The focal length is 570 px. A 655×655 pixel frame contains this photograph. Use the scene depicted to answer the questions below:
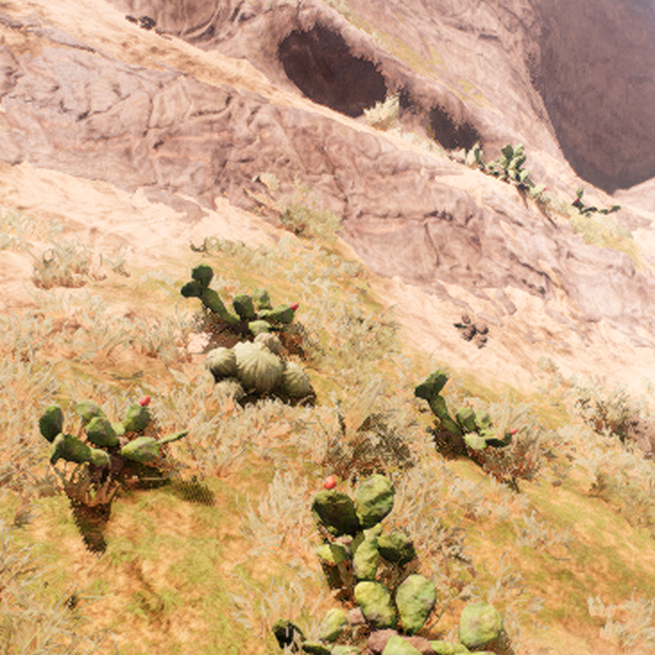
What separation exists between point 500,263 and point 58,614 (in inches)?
242

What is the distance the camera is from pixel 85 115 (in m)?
6.19

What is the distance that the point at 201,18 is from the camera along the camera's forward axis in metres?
9.07

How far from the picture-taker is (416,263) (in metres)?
6.39

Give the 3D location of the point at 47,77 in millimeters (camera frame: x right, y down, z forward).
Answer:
(-2648, -2347, 6268)

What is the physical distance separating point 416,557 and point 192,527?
0.97 m

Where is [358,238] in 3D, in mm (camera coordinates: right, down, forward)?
(371, -917, 6348)

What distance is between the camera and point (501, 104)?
1191 centimetres

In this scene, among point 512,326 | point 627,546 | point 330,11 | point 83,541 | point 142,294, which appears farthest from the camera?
point 330,11

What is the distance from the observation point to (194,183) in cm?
619

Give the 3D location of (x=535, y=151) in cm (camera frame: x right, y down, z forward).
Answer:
(403, -331, 1104)

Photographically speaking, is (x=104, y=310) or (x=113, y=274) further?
(x=113, y=274)

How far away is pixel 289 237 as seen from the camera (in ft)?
19.7

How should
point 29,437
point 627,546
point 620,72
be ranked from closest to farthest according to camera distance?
point 29,437 → point 627,546 → point 620,72

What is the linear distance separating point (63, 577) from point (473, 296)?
17.0 feet

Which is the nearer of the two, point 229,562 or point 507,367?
point 229,562

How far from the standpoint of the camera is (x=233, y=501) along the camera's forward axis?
2.50 meters

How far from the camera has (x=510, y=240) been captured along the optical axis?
282 inches

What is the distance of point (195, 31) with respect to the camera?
355 inches

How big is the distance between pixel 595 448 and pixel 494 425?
945 mm

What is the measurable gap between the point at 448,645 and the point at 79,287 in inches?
132

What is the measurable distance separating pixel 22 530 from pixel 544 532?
2.46 meters

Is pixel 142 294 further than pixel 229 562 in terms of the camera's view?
Yes
